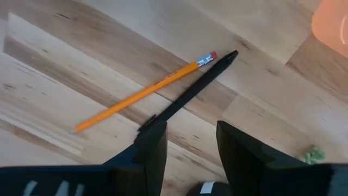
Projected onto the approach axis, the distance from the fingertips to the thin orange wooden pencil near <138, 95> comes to 7.8 cm.
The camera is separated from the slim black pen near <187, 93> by 17.7 cm.
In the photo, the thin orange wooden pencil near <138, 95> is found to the left of the gripper.
